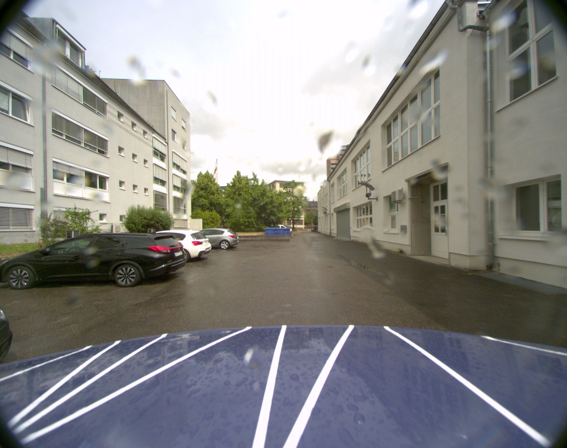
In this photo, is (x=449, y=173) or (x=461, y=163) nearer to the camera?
(x=461, y=163)

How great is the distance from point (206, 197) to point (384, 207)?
37.1 m

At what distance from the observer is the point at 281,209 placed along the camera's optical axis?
2986cm

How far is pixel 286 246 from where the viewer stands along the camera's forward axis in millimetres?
16060

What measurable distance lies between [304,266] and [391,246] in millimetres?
5676

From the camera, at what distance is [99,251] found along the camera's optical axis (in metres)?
5.60

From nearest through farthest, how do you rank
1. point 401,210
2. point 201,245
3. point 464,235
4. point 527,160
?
point 527,160 → point 464,235 → point 201,245 → point 401,210

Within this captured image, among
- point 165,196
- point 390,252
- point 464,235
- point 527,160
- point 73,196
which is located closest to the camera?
point 527,160

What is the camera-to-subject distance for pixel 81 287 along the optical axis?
19.1 ft

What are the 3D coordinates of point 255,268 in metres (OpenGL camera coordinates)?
(-1.16, -1.69, -7.93)

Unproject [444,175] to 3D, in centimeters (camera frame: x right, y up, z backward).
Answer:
(564, 178, -704)

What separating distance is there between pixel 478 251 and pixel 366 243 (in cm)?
907

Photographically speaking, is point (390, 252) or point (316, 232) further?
point (316, 232)

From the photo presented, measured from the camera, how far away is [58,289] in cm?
568

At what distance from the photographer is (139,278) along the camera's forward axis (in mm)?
5286

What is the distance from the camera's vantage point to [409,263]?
27.1 ft

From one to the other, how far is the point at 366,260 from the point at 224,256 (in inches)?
301

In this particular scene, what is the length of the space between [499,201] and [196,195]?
41469 millimetres

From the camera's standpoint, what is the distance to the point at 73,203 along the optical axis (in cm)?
1351

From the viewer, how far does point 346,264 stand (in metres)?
8.85

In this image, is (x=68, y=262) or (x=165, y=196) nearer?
(x=68, y=262)

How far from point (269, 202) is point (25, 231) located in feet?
68.2

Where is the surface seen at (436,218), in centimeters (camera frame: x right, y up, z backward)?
(661, 32, -864)
